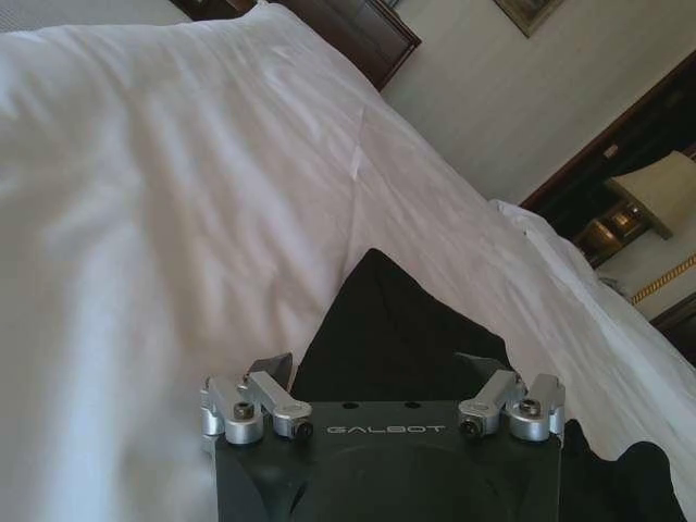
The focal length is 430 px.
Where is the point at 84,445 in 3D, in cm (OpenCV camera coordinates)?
(-8.5, 5.7, 13.5)

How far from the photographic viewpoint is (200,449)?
6.17 inches

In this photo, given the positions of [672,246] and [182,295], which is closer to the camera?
[182,295]

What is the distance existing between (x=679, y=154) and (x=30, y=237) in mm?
2700

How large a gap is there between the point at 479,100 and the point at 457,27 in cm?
53.2

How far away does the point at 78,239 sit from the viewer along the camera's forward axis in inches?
7.45

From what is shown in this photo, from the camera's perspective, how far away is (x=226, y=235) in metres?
0.276

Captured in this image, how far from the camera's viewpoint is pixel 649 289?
7.154 ft

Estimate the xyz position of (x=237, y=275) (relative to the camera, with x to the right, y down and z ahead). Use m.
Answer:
(-0.066, 0.005, 0.250)

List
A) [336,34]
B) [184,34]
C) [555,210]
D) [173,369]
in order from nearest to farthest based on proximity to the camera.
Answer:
1. [173,369]
2. [184,34]
3. [336,34]
4. [555,210]

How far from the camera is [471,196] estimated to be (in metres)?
1.201

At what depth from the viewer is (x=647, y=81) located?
311.6 centimetres

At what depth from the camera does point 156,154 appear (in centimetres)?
28.7

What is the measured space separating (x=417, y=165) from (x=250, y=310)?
70.0 cm

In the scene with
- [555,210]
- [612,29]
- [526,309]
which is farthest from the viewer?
[555,210]

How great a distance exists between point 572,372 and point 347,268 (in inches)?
18.27

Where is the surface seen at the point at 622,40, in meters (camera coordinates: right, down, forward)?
(1.913, -1.590, 2.991)

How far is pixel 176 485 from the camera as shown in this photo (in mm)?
143

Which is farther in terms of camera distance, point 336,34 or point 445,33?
point 445,33

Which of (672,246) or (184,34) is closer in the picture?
(184,34)

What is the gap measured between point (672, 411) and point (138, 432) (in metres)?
1.092

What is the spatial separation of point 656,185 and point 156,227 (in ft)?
8.294

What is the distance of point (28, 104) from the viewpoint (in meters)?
0.231
